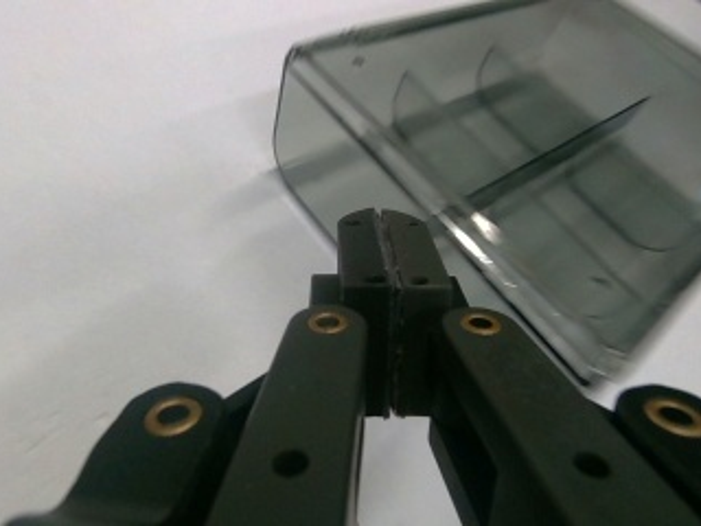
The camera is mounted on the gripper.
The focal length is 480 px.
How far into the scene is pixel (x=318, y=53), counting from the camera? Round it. 0.15 metres
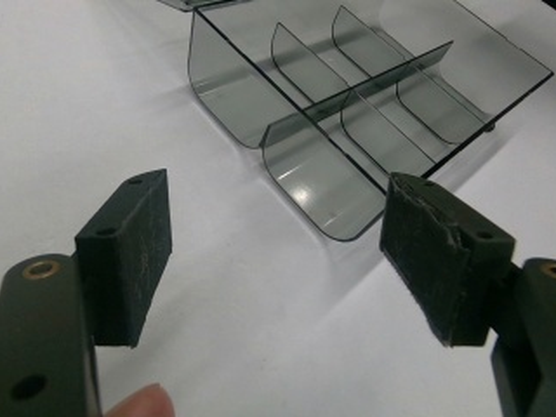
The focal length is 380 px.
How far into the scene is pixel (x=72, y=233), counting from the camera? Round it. 0.14 metres
